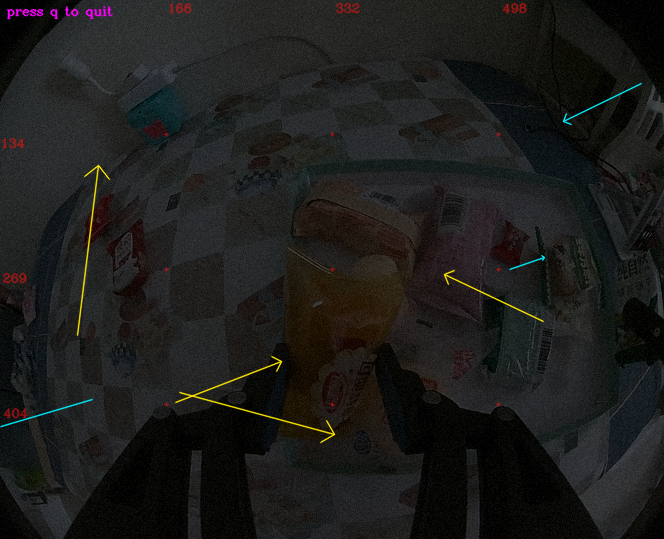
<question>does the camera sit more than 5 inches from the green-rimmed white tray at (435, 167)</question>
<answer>yes</answer>
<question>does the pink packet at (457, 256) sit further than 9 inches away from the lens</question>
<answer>no</answer>
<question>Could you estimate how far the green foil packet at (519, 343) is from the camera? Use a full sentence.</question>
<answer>The depth of the green foil packet at (519, 343) is 5.2 inches.</answer>
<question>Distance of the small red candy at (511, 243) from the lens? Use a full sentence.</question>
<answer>The distance from the camera to the small red candy at (511, 243) is 6.7 inches.</answer>
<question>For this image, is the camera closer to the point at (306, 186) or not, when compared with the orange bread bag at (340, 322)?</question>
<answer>no</answer>
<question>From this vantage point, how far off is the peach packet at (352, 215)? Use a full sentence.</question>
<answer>The distance between the camera and the peach packet at (352, 215) comes out to 6.4 inches.</answer>
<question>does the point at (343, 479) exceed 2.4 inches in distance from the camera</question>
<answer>yes</answer>
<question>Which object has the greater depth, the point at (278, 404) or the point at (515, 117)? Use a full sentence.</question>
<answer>Seen from the camera, of the point at (278, 404) and the point at (515, 117) the further one is the point at (515, 117).</answer>
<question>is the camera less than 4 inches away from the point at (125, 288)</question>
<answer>no</answer>
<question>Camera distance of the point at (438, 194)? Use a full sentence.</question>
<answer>From where the picture was taken, the point at (438, 194) is about 7.0 inches away.</answer>
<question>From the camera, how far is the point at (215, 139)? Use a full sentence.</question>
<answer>As far as I can tell, the point at (215, 139) is 11.1 inches from the camera.</answer>
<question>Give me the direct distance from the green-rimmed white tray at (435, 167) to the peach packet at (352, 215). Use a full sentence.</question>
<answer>The 3D distance between the green-rimmed white tray at (435, 167) and the peach packet at (352, 215) comes to 4.0 inches.</answer>
